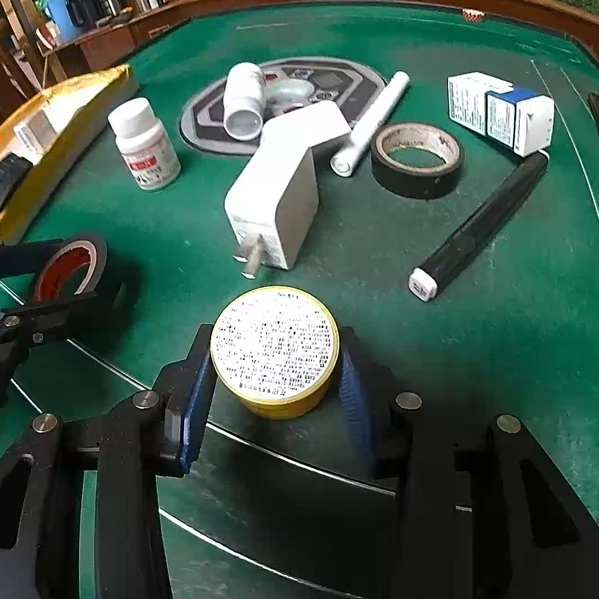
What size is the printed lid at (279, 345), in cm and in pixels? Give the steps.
True span ≈ 3.8 cm
Edges: (232, 393), (322, 303)
Span in the image = sqrt((322 - 232)^2 + (393 - 303)^2) = 127 px
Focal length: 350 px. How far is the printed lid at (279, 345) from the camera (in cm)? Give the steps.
Distance = focal length * true span / span in the image = 350 * 3.8 / 127 = 10.5 cm
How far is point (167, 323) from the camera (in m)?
0.166
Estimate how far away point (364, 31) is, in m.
0.391
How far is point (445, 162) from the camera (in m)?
0.200
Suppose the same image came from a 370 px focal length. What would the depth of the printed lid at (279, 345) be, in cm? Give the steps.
Distance = focal length * true span / span in the image = 370 * 3.8 / 127 = 11.1 cm
